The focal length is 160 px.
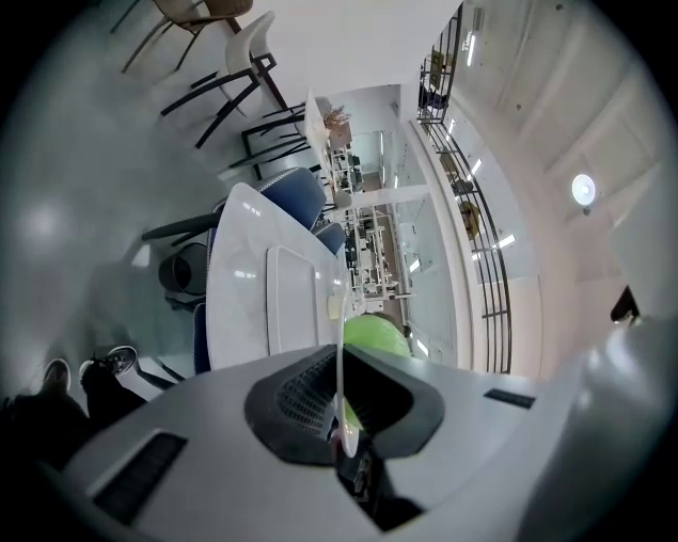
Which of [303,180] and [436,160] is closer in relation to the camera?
[303,180]

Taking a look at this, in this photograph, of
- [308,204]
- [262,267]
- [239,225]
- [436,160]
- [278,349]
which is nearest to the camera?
[239,225]

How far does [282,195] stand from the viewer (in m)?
0.497

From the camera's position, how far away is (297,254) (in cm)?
60.9

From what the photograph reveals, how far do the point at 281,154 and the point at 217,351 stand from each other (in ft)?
6.338

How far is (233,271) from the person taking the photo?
1.010 feet

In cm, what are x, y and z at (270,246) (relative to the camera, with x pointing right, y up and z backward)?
(-19.2, 6.7, -42.9)

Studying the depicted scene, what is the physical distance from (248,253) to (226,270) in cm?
7.3

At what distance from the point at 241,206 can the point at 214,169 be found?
0.964 metres

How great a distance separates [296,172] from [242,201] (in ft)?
0.901

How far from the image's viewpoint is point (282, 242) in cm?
49.0

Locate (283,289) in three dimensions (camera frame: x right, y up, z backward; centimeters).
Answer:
(-18.2, -6.2, -51.3)

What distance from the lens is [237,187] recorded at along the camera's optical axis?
28.8 centimetres

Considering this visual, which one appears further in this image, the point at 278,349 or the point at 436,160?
the point at 436,160

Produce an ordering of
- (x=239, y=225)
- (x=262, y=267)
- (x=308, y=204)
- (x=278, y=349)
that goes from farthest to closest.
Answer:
(x=308, y=204) → (x=278, y=349) → (x=262, y=267) → (x=239, y=225)

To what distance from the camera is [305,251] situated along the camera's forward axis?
2.285 ft

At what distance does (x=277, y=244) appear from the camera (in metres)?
0.463

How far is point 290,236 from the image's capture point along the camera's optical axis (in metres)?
0.550

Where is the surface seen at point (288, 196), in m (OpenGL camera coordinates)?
(-0.178, 0.263, -0.527)

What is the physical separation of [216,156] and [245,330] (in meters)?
1.199

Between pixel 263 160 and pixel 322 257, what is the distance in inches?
47.72

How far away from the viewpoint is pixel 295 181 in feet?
1.708
